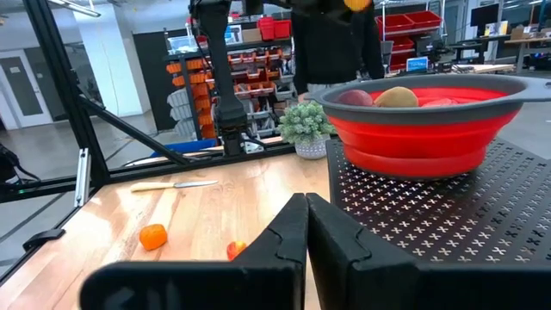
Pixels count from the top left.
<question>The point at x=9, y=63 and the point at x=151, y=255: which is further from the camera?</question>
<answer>The point at x=9, y=63</answer>
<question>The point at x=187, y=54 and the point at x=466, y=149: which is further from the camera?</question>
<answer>The point at x=187, y=54</answer>
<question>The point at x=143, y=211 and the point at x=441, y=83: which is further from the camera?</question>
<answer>The point at x=143, y=211</answer>
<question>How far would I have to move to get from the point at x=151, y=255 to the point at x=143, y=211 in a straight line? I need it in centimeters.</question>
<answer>Around 16.5 centimeters</answer>
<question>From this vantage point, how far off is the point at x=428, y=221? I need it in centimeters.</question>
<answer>Around 21.2 centimeters</answer>
